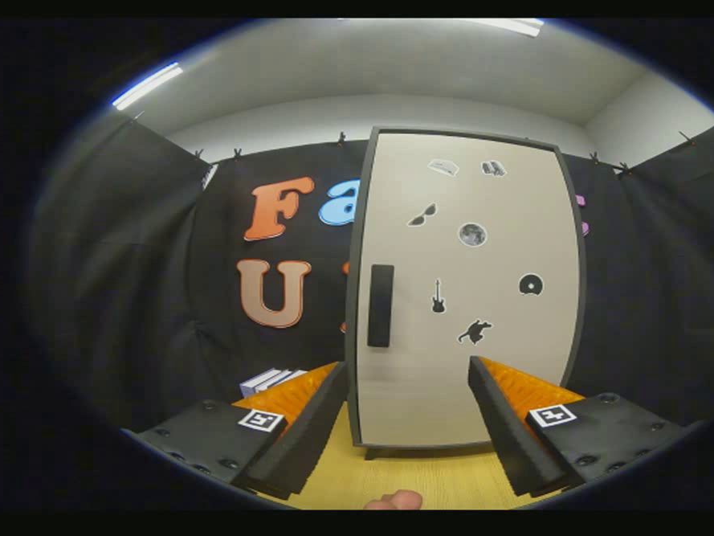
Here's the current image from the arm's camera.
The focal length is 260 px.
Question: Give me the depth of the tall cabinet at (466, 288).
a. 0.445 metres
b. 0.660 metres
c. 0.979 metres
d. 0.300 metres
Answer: a

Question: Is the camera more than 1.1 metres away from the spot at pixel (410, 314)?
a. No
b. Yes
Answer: a

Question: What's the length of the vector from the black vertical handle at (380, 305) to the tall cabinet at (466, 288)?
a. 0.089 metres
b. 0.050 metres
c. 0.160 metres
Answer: c

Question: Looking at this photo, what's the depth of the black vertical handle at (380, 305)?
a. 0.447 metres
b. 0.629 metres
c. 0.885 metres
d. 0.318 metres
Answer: a

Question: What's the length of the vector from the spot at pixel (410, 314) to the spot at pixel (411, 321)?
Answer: 0.015 metres

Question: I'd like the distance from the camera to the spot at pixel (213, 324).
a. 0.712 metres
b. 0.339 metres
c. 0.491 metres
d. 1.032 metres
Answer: d

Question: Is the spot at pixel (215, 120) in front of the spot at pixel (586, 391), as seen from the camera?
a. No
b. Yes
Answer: a

